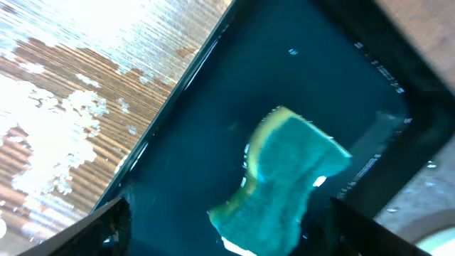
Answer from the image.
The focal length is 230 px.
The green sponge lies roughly nine centimetres from the fingertips.
